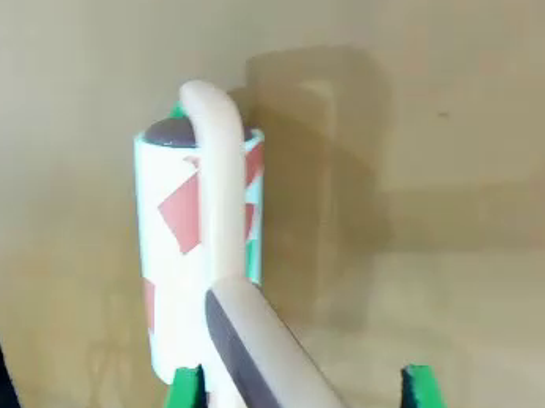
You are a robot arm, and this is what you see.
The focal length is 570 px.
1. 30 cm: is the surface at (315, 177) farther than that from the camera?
no
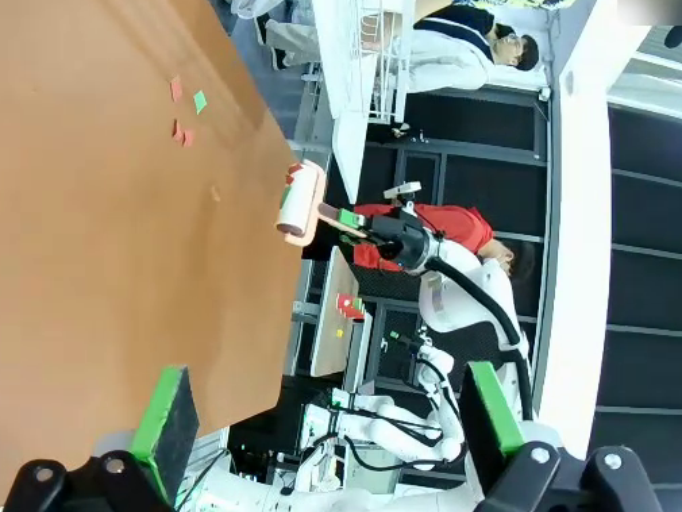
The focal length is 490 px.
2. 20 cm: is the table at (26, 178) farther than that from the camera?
yes
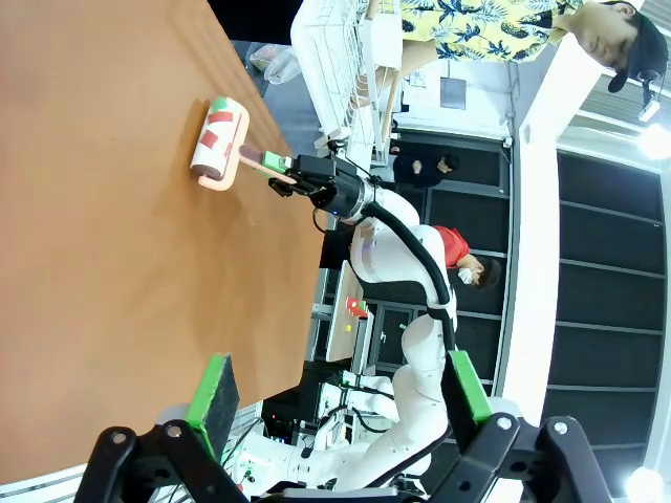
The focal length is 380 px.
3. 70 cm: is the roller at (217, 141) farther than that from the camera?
no
